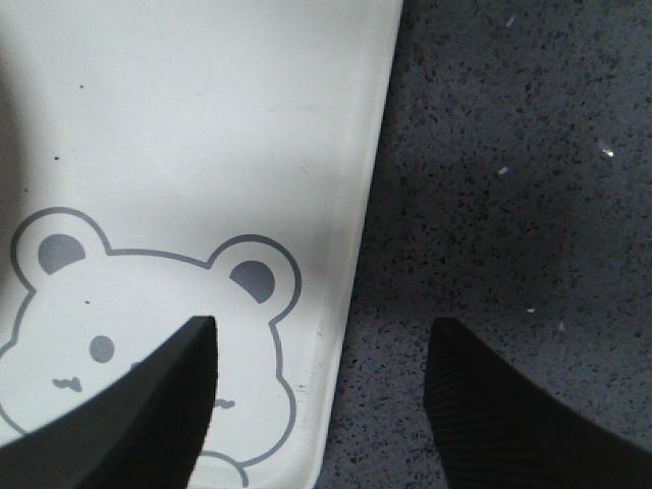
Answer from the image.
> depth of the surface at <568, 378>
197 millimeters
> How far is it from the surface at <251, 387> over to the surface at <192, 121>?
102 millimeters
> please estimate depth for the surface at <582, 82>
180 millimeters
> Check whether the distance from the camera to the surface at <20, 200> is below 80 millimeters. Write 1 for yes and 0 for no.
0
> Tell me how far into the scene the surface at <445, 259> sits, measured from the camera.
189 millimeters
